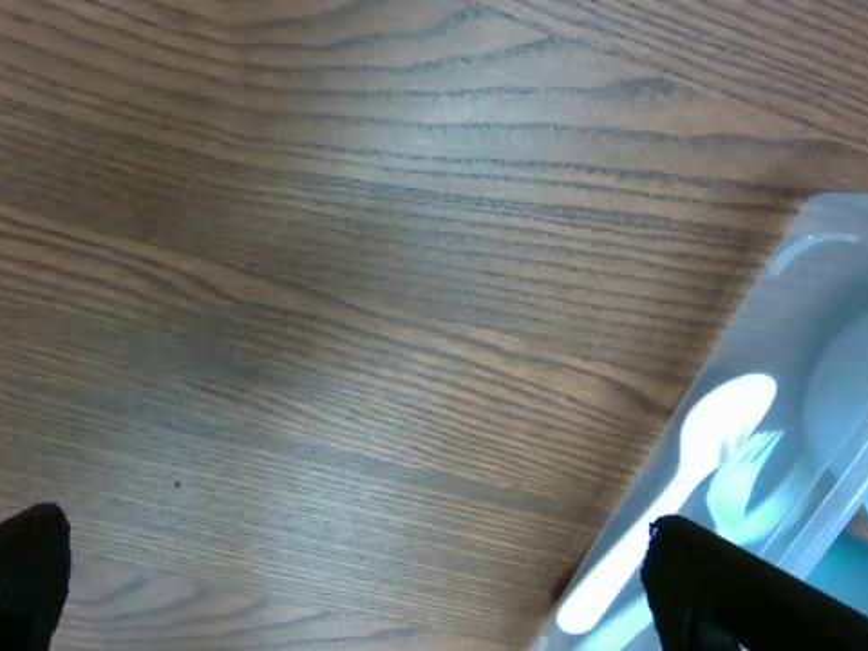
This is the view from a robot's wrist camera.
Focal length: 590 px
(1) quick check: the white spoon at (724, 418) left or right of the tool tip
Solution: Right.
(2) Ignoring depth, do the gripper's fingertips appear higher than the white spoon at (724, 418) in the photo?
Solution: No.
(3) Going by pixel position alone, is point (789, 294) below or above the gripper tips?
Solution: Above.
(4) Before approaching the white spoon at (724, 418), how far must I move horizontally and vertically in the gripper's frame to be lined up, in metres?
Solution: Right: 0.167 metres / down: 0.084 metres.
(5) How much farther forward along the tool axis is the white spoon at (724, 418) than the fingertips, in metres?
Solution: Around 0.153 metres.
